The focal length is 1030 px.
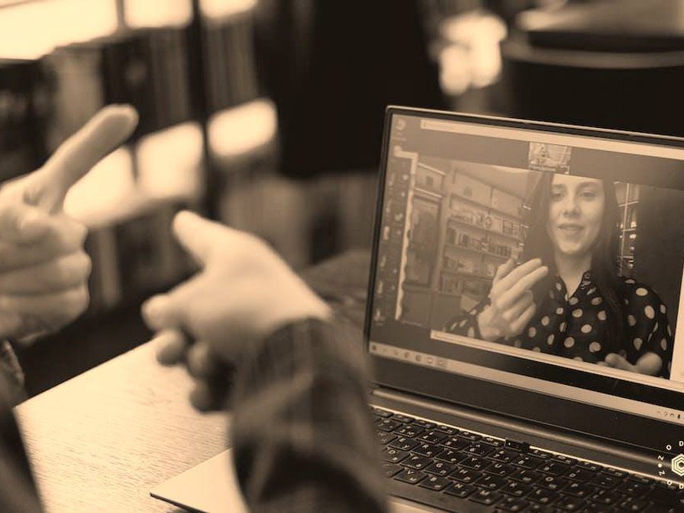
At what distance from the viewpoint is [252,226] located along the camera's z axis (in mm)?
3619

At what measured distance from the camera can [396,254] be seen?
116cm

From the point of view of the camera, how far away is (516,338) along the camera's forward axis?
3.54 feet

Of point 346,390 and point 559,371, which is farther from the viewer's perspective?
point 559,371

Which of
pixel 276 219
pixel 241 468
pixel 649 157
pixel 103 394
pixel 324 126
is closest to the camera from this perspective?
pixel 241 468

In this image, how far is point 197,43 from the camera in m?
3.27

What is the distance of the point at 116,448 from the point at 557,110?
1250 millimetres

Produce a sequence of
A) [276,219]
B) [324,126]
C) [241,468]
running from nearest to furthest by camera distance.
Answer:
[241,468]
[324,126]
[276,219]

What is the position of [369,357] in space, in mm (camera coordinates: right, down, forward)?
(31, 116, 1185)

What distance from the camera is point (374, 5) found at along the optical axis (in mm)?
2876

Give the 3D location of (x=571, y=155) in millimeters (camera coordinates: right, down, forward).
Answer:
(236, -104, 1061)

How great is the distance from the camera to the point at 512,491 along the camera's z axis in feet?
3.11

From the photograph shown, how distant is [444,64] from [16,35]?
243cm

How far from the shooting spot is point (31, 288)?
2.04ft

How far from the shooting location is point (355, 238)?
151 inches

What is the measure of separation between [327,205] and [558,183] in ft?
9.26

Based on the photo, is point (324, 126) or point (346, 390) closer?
point (346, 390)

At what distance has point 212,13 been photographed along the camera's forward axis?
11.1 ft

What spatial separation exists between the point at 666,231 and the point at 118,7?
7.91ft

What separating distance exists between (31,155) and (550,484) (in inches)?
86.5

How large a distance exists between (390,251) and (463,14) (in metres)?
4.01

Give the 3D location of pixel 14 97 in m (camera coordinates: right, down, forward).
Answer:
(-0.87, -0.43, 2.77)

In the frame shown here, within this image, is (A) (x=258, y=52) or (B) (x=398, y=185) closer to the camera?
(B) (x=398, y=185)
